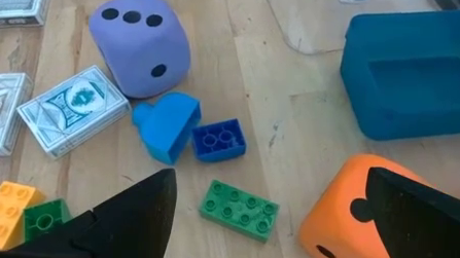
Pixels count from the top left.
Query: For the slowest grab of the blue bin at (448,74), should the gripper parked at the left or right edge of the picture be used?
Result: left
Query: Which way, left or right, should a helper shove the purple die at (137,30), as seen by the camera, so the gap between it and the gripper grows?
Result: left
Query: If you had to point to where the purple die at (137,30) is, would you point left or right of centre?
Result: left
